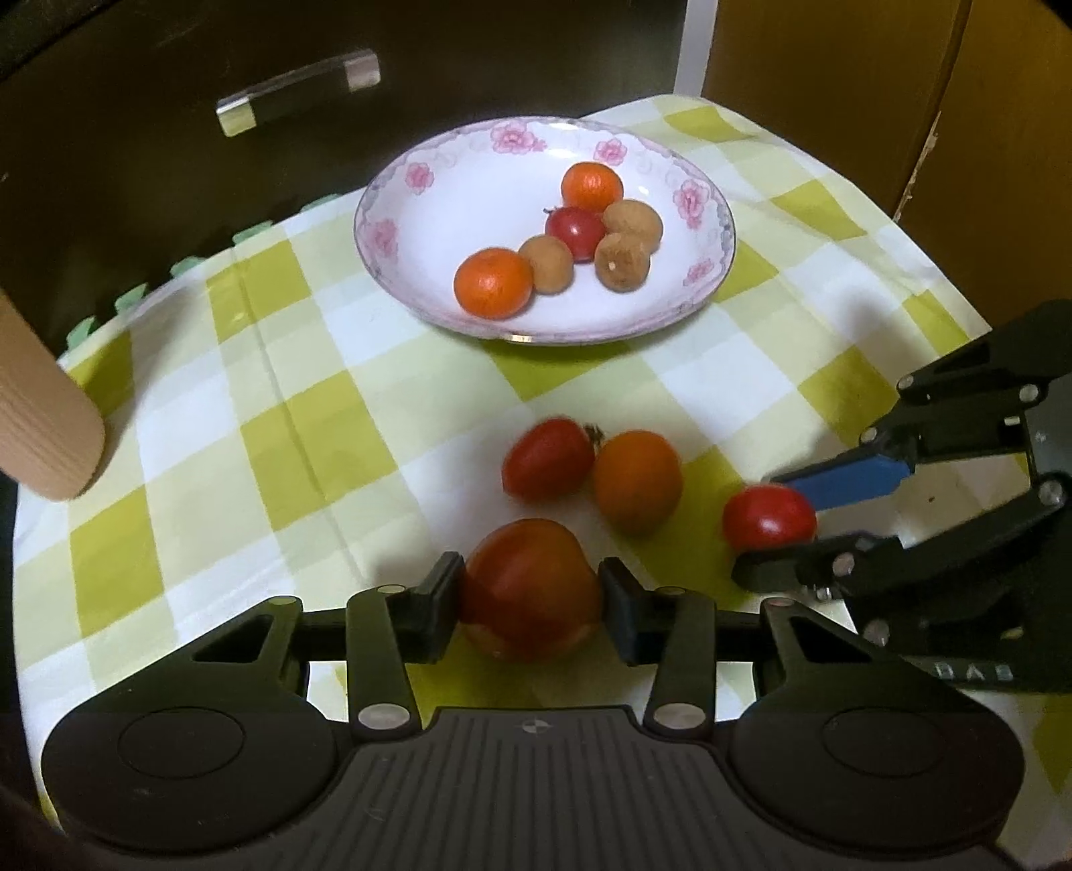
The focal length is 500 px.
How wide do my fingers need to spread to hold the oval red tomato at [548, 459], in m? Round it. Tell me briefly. Looks like 0.03 m.
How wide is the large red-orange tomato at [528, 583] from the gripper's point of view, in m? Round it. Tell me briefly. Roughly 0.04 m.
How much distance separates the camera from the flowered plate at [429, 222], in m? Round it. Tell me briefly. I'd say 0.24 m.
